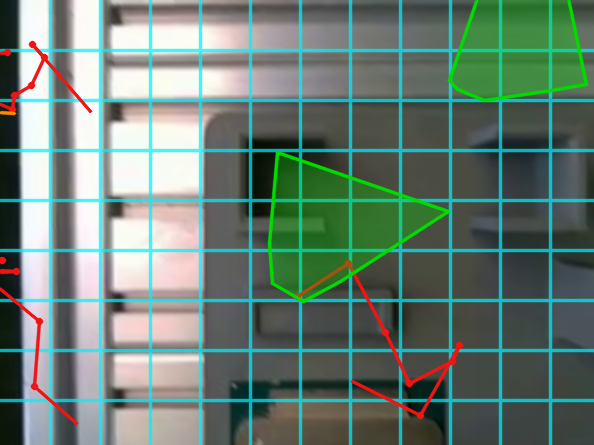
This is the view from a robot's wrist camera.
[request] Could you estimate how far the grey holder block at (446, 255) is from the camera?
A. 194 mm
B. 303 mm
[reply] B.
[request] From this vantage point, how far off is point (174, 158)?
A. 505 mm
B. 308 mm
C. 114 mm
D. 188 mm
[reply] B.
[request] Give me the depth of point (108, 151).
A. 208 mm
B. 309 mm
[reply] B.
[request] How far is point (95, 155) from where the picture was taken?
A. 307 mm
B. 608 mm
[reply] A.
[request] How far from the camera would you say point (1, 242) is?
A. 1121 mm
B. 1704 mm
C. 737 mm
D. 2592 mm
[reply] A.
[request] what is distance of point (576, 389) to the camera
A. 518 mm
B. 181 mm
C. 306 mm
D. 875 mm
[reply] C.
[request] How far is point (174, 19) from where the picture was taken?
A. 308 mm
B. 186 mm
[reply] A.
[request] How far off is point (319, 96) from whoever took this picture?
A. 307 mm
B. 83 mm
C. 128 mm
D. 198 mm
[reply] A.
